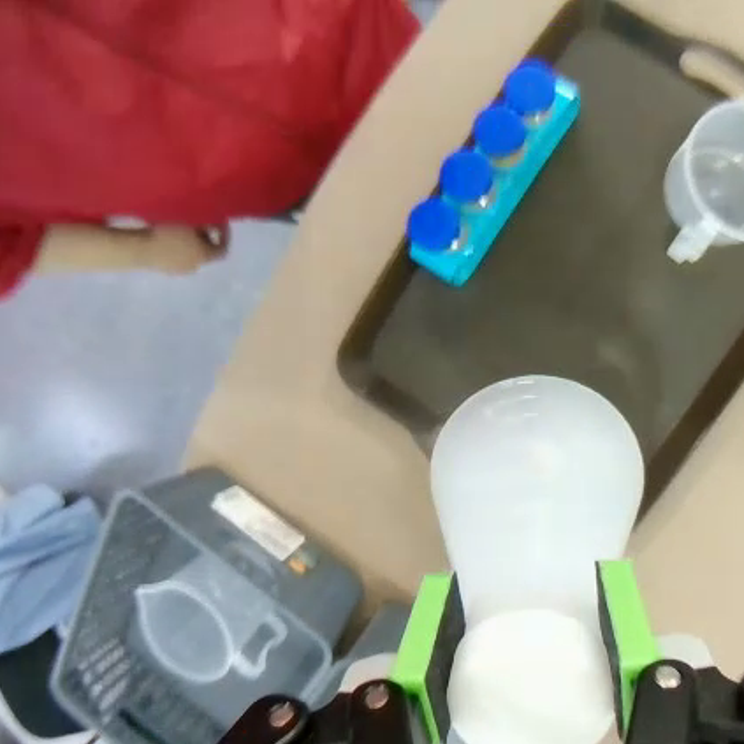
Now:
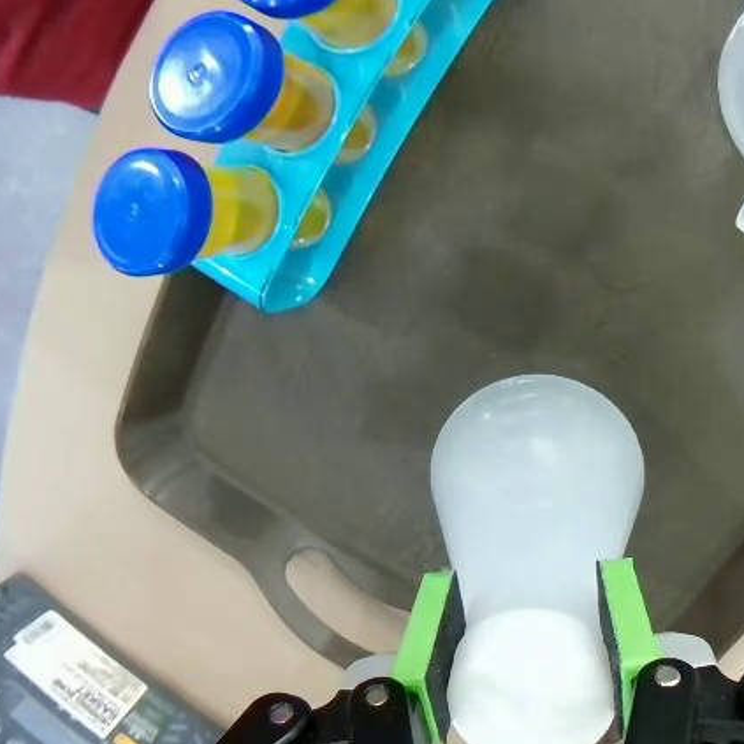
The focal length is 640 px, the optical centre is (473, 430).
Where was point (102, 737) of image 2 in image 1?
[281, 560]
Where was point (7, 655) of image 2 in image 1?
[212, 504]
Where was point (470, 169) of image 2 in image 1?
[546, 224]
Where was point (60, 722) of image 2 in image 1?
[252, 547]
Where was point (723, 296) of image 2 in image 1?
[667, 288]
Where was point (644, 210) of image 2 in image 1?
[629, 246]
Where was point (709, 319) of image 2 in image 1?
[660, 300]
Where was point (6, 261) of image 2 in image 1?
[77, 279]
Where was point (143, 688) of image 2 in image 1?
[302, 539]
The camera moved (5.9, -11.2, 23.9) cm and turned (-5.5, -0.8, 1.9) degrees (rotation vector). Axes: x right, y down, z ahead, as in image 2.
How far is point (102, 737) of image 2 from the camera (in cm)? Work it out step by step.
In image 1: (281, 560)
Lens distortion: too large to triangulate
Depth by eye ~ 29.5 cm
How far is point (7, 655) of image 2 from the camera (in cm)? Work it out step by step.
In image 1: (212, 504)
Lens distortion: too large to triangulate
Depth by eye ~ 29.2 cm
